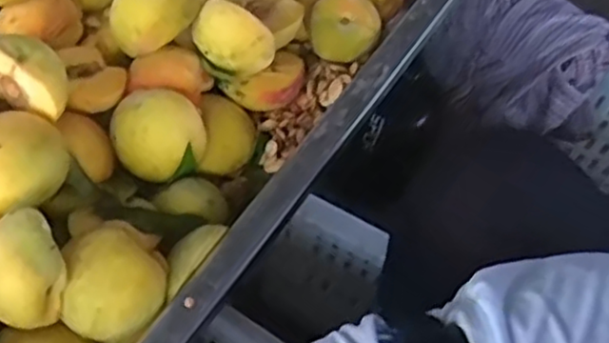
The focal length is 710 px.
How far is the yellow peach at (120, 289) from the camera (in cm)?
39.3
